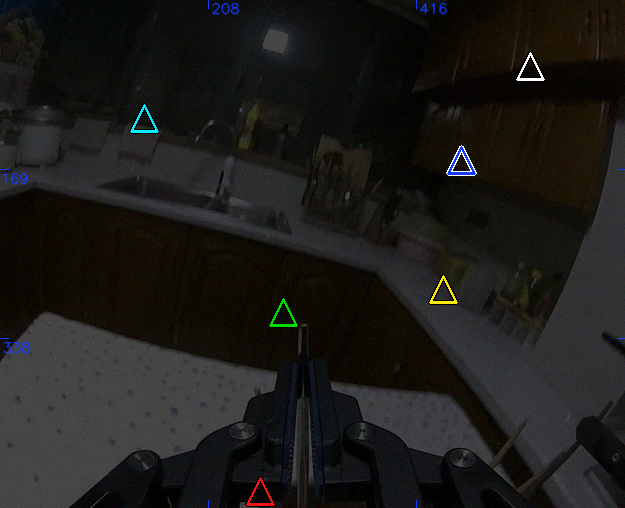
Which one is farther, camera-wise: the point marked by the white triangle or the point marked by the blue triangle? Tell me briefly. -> The point marked by the blue triangle, by depth.
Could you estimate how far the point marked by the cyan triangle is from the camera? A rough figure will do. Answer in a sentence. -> The camera is 1.6 m from the point marked by the cyan triangle.
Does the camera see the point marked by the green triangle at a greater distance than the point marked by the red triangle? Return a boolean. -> True
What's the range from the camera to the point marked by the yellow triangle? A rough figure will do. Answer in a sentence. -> It's about 1.2 m away.
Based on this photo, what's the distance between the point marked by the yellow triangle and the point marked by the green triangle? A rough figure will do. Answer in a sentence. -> I get 0.6 m.
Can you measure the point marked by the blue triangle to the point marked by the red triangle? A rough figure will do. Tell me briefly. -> Roughly 1.5 m in a straight line.
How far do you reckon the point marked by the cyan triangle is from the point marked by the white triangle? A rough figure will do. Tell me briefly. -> Around 1.9 m.
